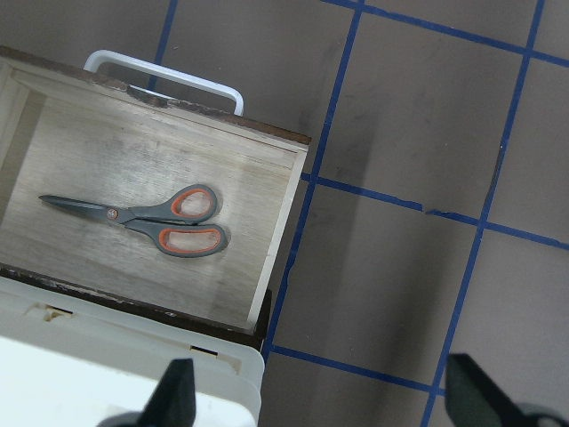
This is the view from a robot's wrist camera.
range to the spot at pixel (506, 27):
551 millimetres.
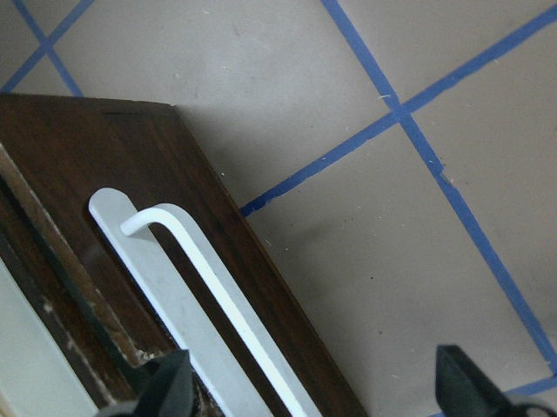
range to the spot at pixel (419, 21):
290 millimetres.
